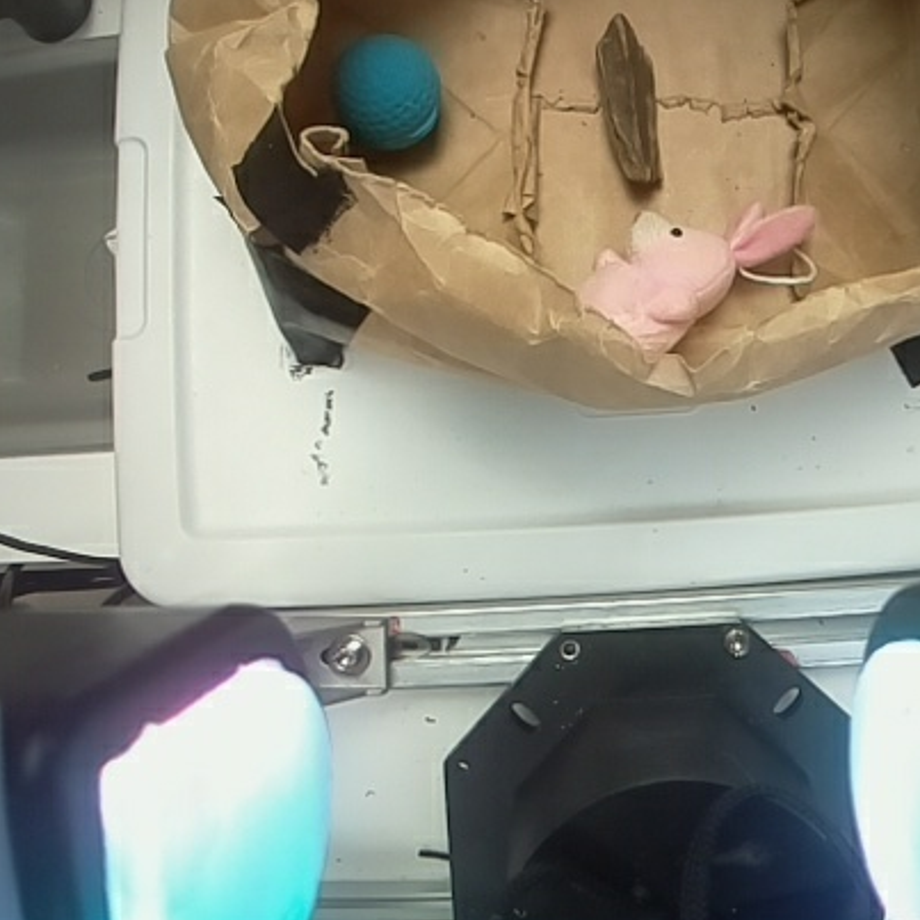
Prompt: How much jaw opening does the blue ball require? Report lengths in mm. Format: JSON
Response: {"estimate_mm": 37}

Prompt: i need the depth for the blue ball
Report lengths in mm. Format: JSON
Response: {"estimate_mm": 263}

